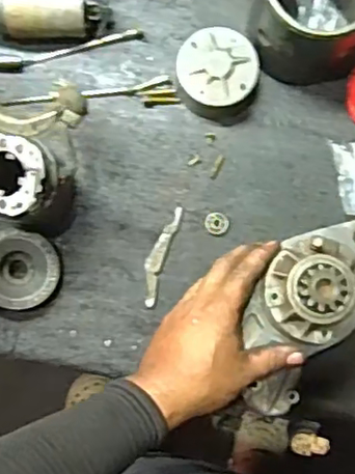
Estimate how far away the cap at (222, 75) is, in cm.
63.9
